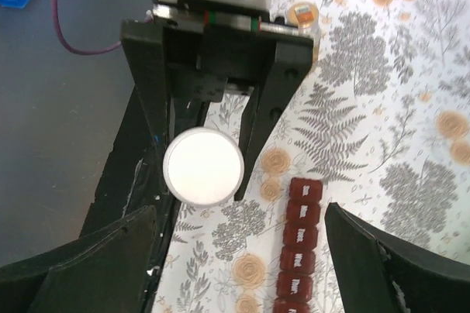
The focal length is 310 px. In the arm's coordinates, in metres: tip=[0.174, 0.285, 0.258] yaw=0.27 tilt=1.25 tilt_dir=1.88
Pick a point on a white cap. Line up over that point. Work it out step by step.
White cap: pixel (202, 163)
Going straight down, the gripper lands at: (265, 261)
Offset right in the image ~ -0.021 m
Offset up in the image ~ 0.026 m
Image right, in the arm's axes = (cos(yaw), sin(yaw)) = (cos(0.27), sin(0.27)) = (0.964, 0.267)
Image up, in the arm's axes = (-sin(yaw), cos(yaw)) = (-0.267, 0.964)
Move = offset right * image right + offset up * image up = -0.021 * (0.964, 0.267) + 0.026 * (-0.267, 0.964) = (-0.027, 0.019) m
Target = tip + move = (0.174, 0.285) + (-0.027, 0.019) = (0.147, 0.304) m
Distance to move = sqrt((-0.027)**2 + 0.019**2) = 0.033 m
Lined up before the move (within 0.02 m)? 0.033 >= 0.02, so no
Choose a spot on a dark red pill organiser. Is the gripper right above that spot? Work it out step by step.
Dark red pill organiser: pixel (298, 258)
Going straight down, the gripper lands at: (265, 261)
Offset right in the image ~ 0.038 m
Offset up in the image ~ 0.001 m
Image right, in the arm's axes = (cos(yaw), sin(yaw)) = (cos(0.27), sin(0.27)) = (0.964, 0.267)
Image up, in the arm's axes = (-sin(yaw), cos(yaw)) = (-0.267, 0.964)
Move = offset right * image right + offset up * image up = 0.038 * (0.964, 0.267) + 0.001 * (-0.267, 0.964) = (0.036, 0.011) m
Target = tip + move = (0.174, 0.285) + (0.036, 0.011) = (0.210, 0.296) m
Distance to move = sqrt(0.036**2 + 0.011**2) = 0.038 m
Lined up (within 0.02 m)? 0.038 >= 0.02, so no
